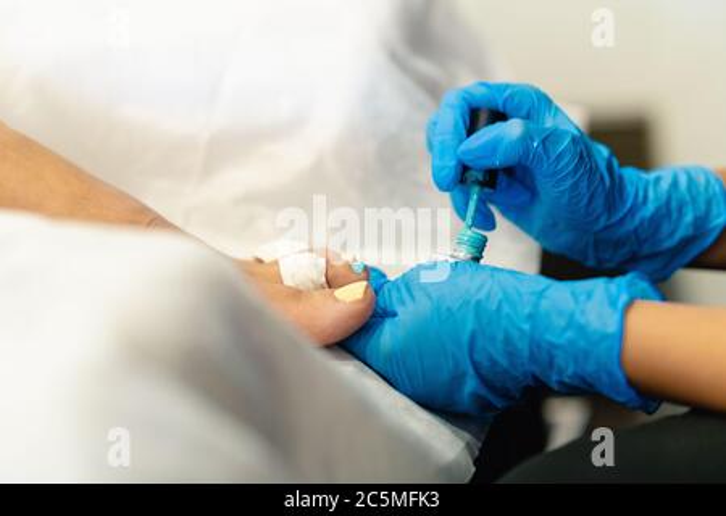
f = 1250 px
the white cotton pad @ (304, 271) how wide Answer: 3.0 cm, roughly.
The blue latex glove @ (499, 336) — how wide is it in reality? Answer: Close to 8.4 cm.
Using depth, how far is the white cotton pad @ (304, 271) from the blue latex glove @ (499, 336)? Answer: The distance is about 14.0 cm.
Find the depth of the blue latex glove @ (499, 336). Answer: 73.9 cm from the camera.
